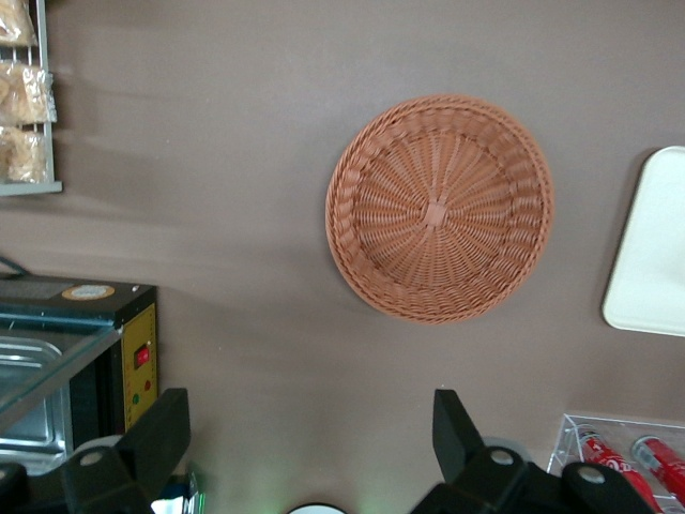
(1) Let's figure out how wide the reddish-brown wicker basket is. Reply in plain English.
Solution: Approximately 29.1 cm.
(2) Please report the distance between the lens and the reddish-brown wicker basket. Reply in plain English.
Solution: 56.9 cm.
